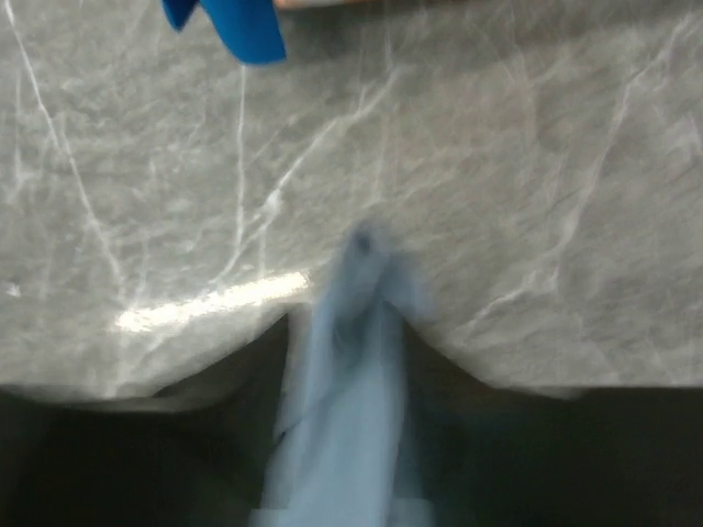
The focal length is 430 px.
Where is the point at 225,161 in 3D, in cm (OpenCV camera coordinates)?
(-10.7, -7.9, 34.3)

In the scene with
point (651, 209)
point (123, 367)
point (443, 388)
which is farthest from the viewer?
point (123, 367)

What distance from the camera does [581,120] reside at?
1.036ft

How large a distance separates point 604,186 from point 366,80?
0.637ft

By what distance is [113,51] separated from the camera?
0.359m

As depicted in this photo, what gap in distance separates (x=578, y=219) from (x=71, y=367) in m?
0.410

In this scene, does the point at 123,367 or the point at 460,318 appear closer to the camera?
the point at 460,318

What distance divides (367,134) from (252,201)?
10.3 centimetres

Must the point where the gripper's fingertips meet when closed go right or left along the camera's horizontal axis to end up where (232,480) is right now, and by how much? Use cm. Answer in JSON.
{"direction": "left", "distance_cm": 2.1}

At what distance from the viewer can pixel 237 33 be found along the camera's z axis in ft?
0.782

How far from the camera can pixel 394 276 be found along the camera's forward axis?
0.323 meters

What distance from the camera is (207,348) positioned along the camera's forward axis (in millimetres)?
335

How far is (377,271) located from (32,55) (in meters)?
0.349

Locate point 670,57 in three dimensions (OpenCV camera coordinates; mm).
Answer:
(226, -149, 312)

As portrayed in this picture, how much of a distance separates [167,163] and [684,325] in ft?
1.332

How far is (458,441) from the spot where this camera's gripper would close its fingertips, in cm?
8.7

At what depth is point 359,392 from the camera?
0.317 metres

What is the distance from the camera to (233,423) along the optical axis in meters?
0.088

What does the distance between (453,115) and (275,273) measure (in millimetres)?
181

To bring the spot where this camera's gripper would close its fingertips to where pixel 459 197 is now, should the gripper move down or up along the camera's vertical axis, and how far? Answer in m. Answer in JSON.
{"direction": "up", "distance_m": 0.066}

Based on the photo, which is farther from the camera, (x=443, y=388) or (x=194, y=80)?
(x=194, y=80)

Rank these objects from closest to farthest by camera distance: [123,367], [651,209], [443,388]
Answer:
[443,388] → [651,209] → [123,367]

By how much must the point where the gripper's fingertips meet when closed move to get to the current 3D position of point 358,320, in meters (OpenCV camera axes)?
(0.004, 0.025, 0.173)

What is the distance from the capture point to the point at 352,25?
1.110 feet

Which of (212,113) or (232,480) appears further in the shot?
(212,113)

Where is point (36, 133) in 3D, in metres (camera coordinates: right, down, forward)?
(-0.274, -0.108, 0.362)

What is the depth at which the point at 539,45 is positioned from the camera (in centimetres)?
32.2
